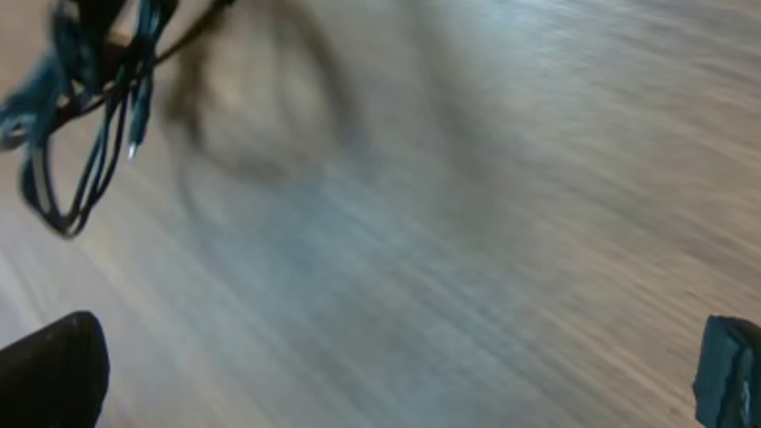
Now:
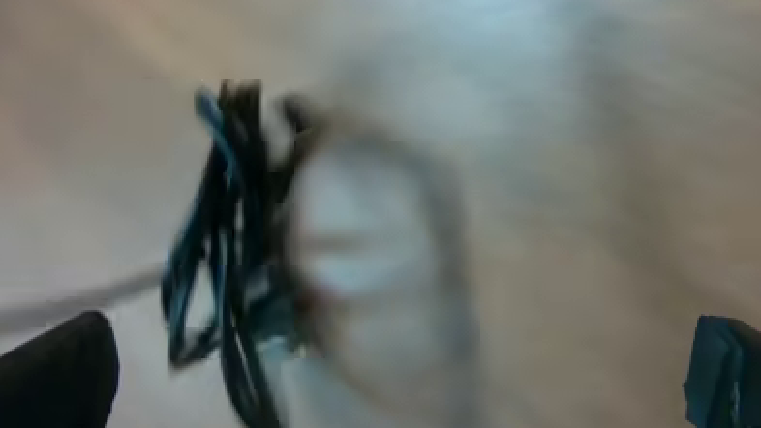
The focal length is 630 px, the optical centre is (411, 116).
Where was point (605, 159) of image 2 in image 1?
[444, 57]
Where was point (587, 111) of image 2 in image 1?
[428, 17]
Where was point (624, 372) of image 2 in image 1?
[478, 238]
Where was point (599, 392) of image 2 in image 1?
[462, 258]
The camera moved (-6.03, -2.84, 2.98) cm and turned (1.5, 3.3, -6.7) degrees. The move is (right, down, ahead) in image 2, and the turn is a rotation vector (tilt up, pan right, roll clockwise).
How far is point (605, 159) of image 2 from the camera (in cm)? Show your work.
Same point in image 1: (444, 57)
Lens distortion: small
With the camera's turn undone = (444, 57) rotated by (-1.5, -3.3, 6.7) degrees = (413, 76)
Parallax in x = 413 - 605 = -192 px
Pixels from centre = 413 - 411 = 2 px
Depth = (focal length * move right - pixels from centre * move ahead) / parallax = (630 * (-6.03) - 2 * 2.98) / (-192) = (-3798.9 - 5.96) / (-192) = -3804.86 / (-192) = 19.8 cm
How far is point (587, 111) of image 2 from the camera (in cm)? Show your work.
Same point in image 1: (428, 17)
Lens distortion: small
With the camera's turn undone = (428, 17) rotated by (-1.5, -3.3, 6.7) degrees = (402, 34)
Parallax in x = 402 - 587 = -185 px
Pixels from centre = 402 - 411 = -9 px
Depth = (focal length * move right - pixels from centre * move ahead) / parallax = (630 * (-6.03) - (-9) * 2.98) / (-185) = (-3798.9 - (-26.82)) / (-185) = -3772.08 / (-185) = 20.4 cm
